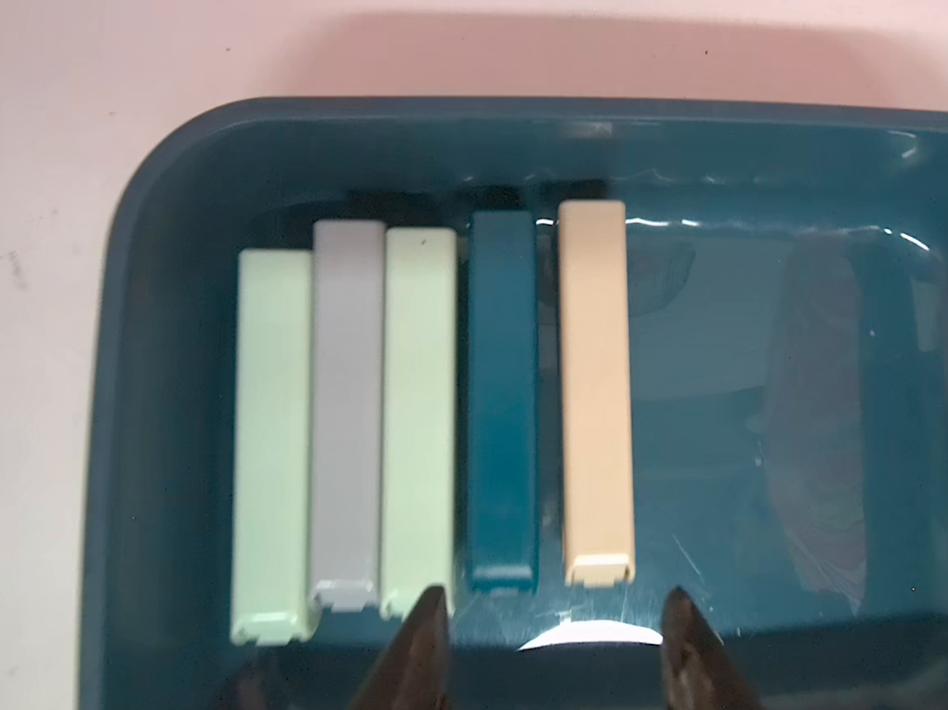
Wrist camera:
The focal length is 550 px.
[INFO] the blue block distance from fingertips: 13 cm
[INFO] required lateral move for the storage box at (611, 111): right
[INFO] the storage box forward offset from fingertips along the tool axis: 14 cm
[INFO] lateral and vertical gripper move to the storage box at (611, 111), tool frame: right by 2 cm and up by 6 cm
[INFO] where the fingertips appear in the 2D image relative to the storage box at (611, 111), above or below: below
